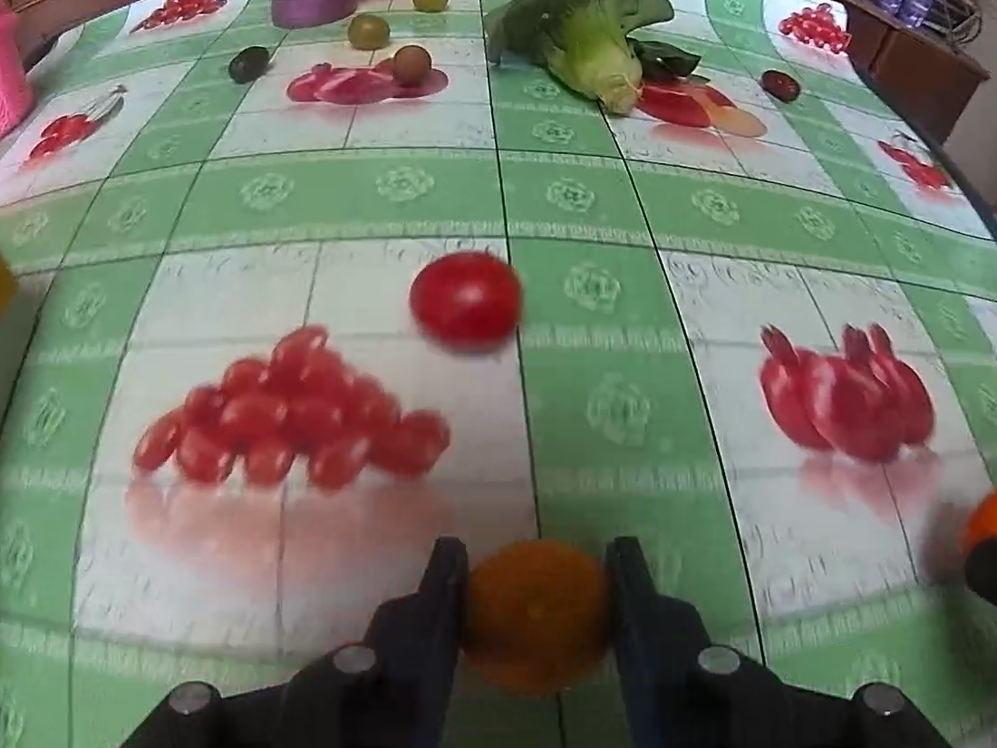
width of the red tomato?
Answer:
roughly 1.3 inches
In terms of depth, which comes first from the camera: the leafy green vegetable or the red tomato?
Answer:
the red tomato
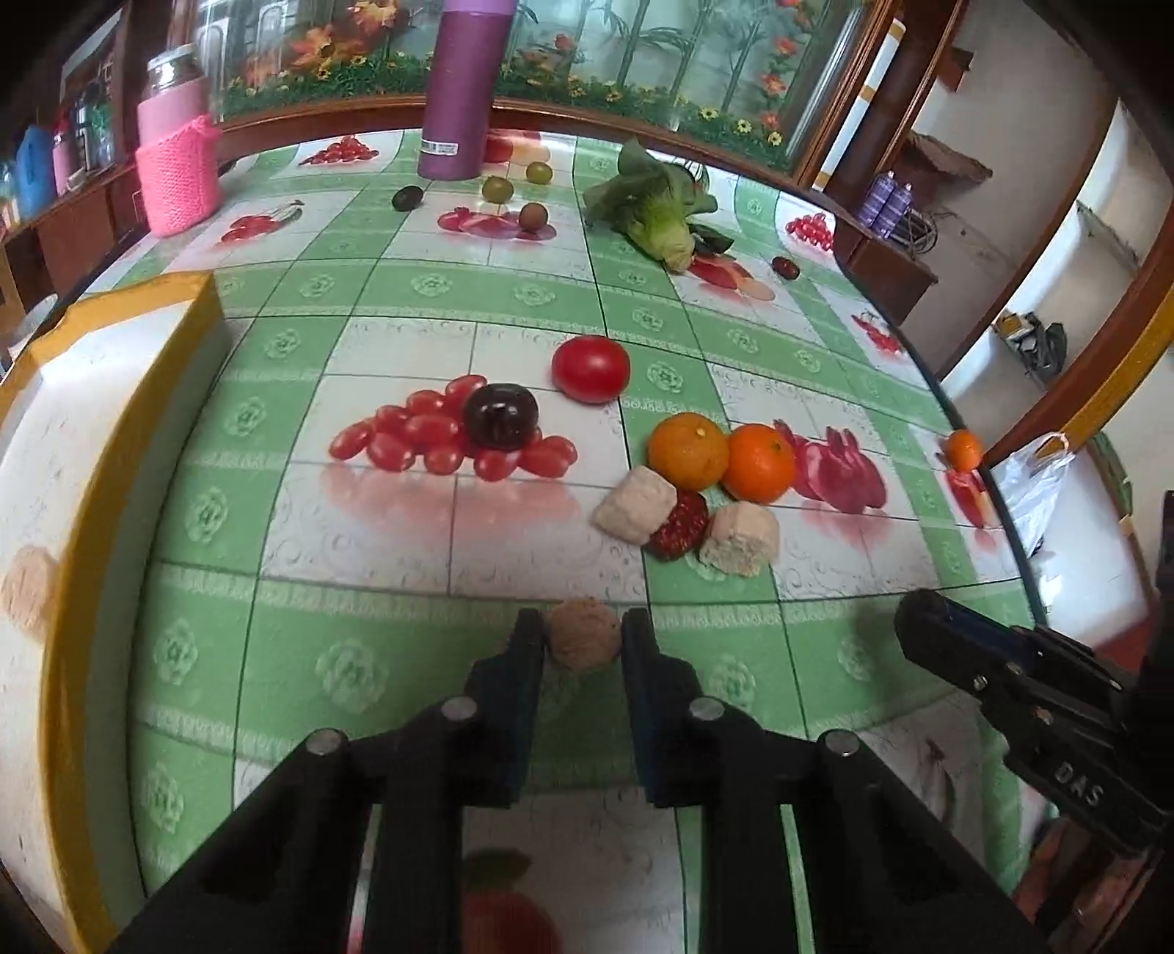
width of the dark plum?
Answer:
roughly 1.1 inches
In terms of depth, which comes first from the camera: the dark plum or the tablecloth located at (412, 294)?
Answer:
the dark plum
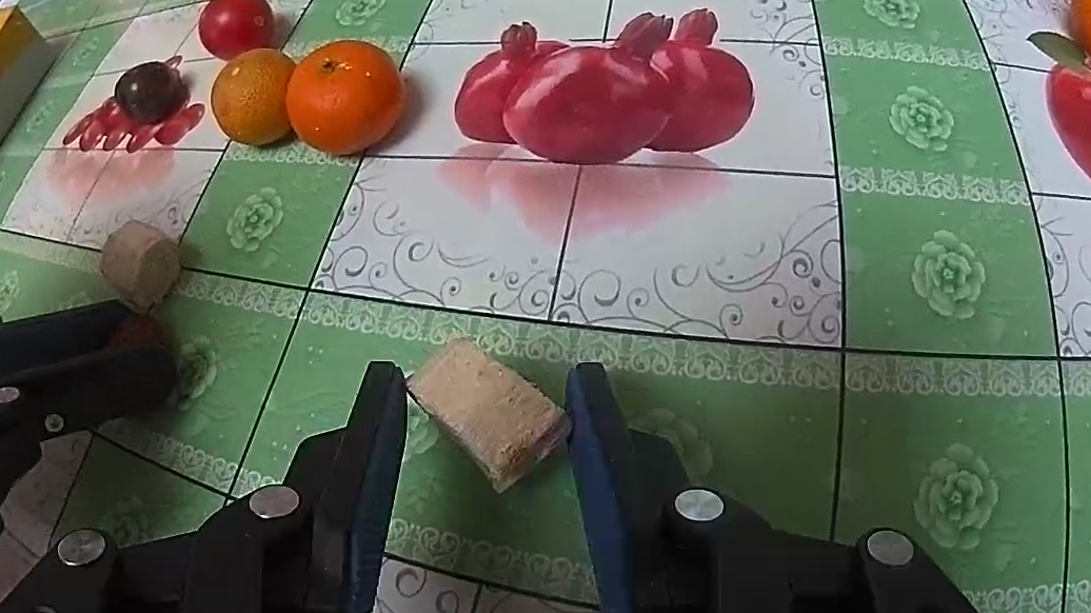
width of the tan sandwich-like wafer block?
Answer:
roughly 0.6 inches
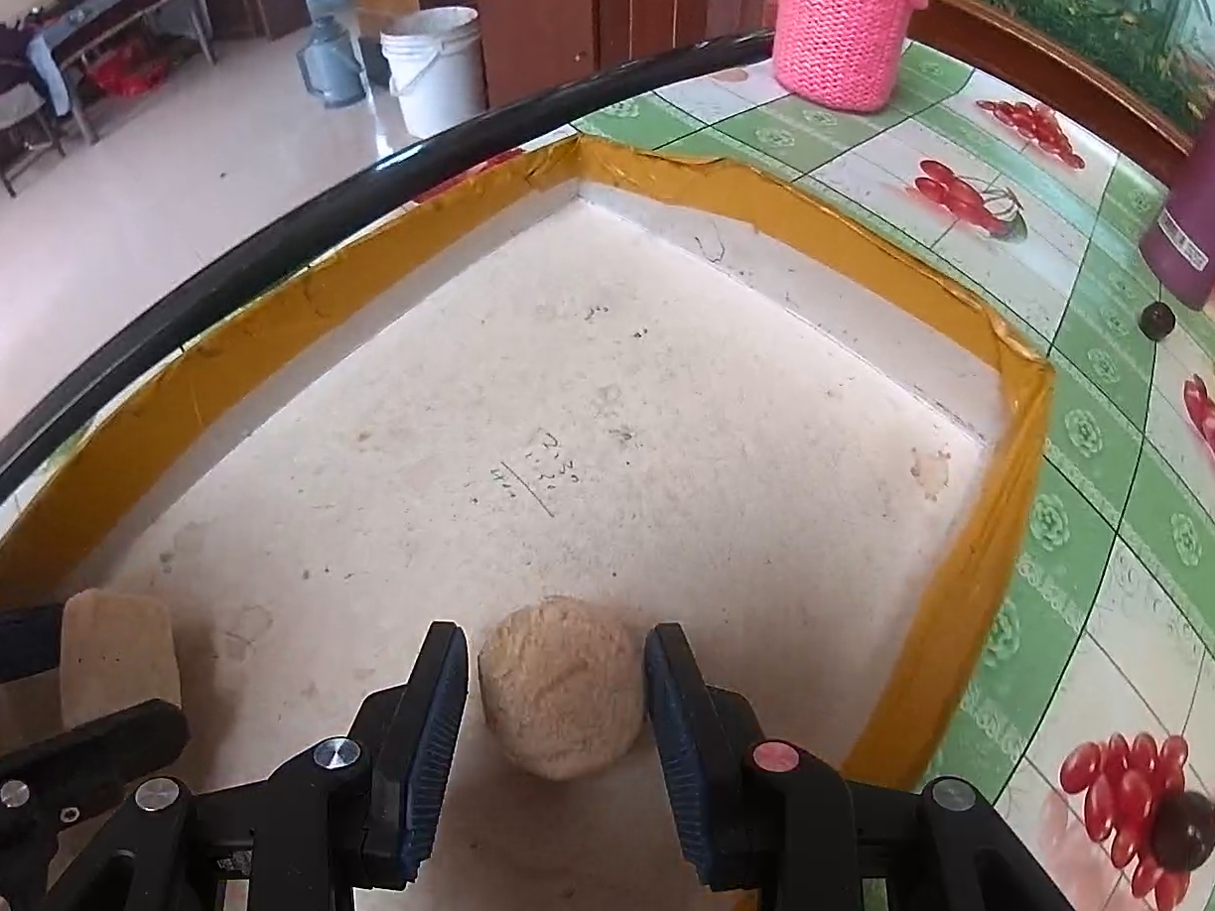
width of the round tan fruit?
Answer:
roughly 1.2 inches
